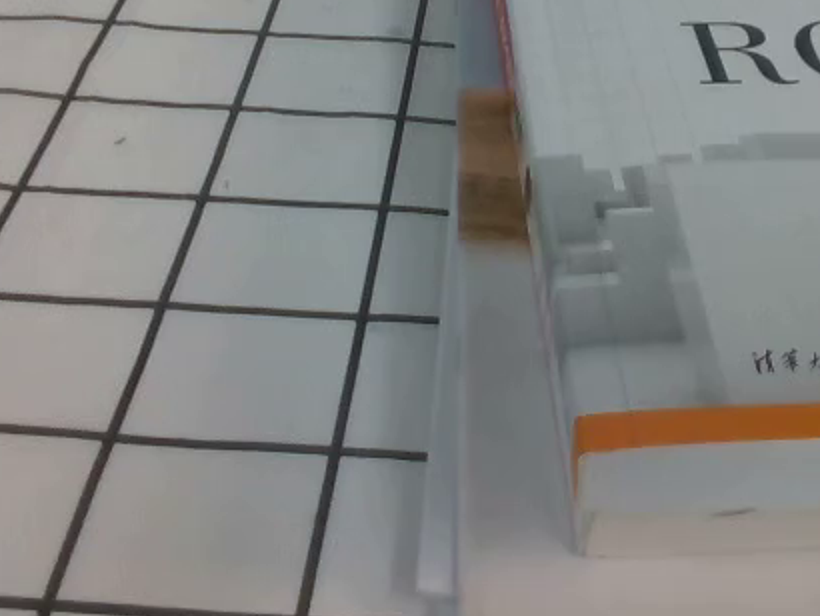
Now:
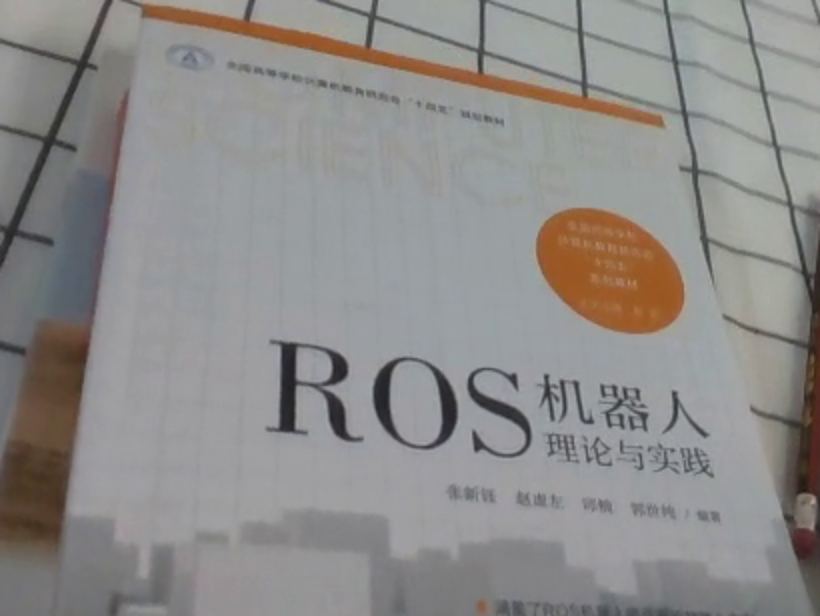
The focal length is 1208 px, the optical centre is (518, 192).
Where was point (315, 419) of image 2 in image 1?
[745, 71]
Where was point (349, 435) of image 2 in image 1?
[783, 79]
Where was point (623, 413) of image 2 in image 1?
out of view
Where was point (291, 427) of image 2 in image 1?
[723, 79]
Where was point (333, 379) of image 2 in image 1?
[752, 43]
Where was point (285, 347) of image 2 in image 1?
[696, 26]
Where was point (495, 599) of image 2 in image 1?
out of view
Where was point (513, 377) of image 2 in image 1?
out of view
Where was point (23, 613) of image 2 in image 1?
[511, 293]
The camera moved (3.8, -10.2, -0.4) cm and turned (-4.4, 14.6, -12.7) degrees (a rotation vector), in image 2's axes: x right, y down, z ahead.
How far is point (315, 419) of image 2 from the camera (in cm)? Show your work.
Match in image 1: (745, 71)
Lens distortion: small
Without the rotation = (745, 71) rotated by (4.4, -14.6, 12.7) degrees = (469, -2)
Parallax in y = -2 - 419 = -421 px
Pixels from centre = -2 - 192 = -194 px
Depth = (focal length * move down - pixels from centre * move ahead) / parallax = (1208 * (-10.2) - (-194) * (-0.4)) / (-421) = (-12321.6 - 77.6) / (-421) = -12399.2 / (-421) = 29.5 cm
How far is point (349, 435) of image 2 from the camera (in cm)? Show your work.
Match in image 1: (783, 79)
Lens distortion: small
Without the rotation = (783, 79) rotated by (4.4, -14.6, 12.7) degrees = (502, 15)
Parallax in y = 15 - 435 = -420 px
Pixels from centre = 15 - 192 = -177 px
Depth = (focal length * move down - pixels from centre * move ahead) / parallax = (1208 * (-10.2) - (-177) * (-0.4)) / (-420) = (-12321.6 - 70.8) / (-420) = -12392.4 / (-420) = 29.5 cm
